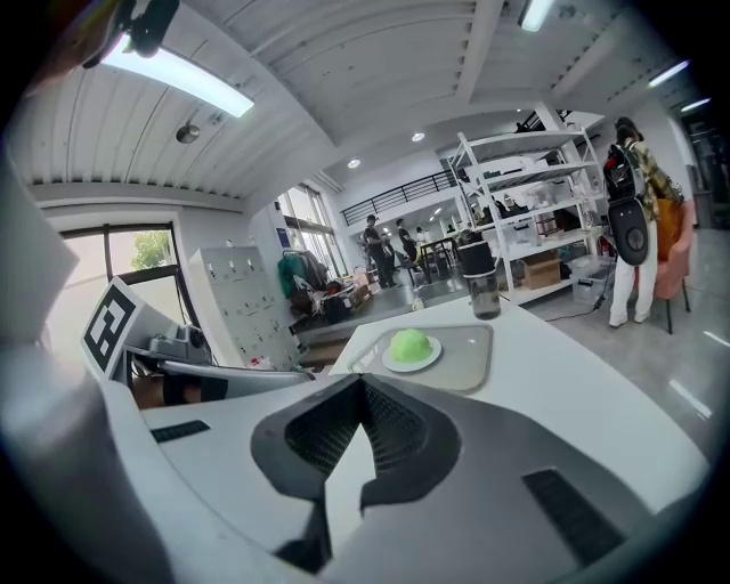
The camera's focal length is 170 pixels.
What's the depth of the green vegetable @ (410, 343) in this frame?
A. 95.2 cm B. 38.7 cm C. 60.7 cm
B
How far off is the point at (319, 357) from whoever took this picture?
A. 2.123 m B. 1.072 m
A
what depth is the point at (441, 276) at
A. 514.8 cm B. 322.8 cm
B
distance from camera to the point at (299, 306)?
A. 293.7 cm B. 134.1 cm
A
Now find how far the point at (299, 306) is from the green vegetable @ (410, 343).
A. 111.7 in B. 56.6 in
A
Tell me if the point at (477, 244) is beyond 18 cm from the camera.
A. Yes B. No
A
